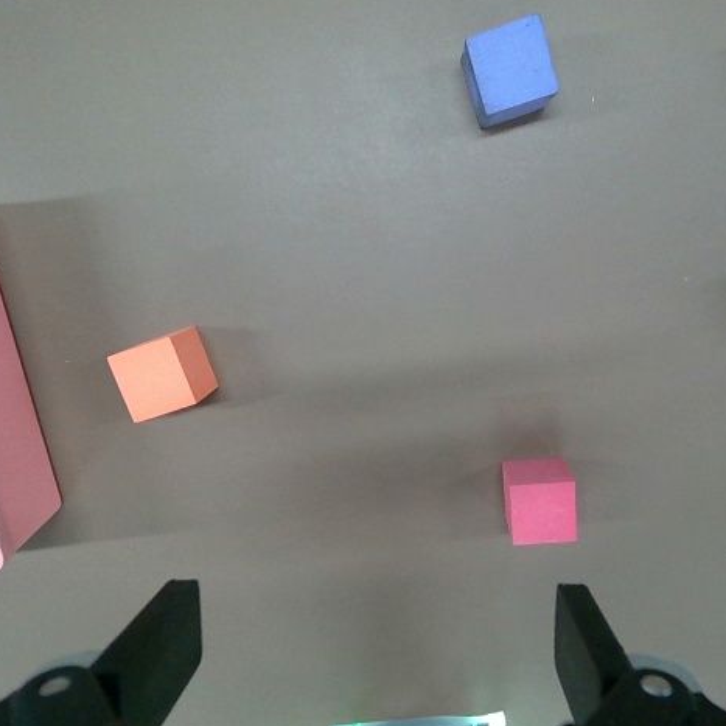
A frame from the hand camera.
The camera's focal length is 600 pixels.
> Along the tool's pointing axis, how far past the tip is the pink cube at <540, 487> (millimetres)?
358 mm
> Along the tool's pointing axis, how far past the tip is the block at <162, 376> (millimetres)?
353 mm
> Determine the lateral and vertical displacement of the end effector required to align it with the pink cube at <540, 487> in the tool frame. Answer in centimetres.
11.6 cm right, 7.3 cm down
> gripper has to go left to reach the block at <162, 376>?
yes
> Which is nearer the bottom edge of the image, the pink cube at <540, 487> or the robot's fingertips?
the robot's fingertips
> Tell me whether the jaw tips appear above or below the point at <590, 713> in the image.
above
